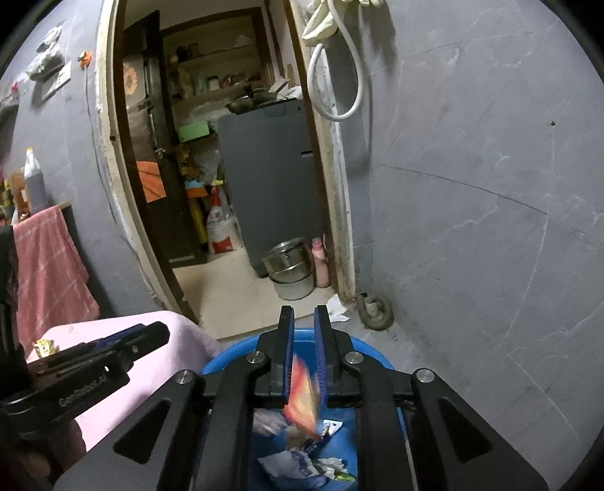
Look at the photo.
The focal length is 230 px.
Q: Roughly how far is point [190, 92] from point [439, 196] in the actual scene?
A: Best guess: 1964 millimeters.
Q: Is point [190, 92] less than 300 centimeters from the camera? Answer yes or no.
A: Yes.
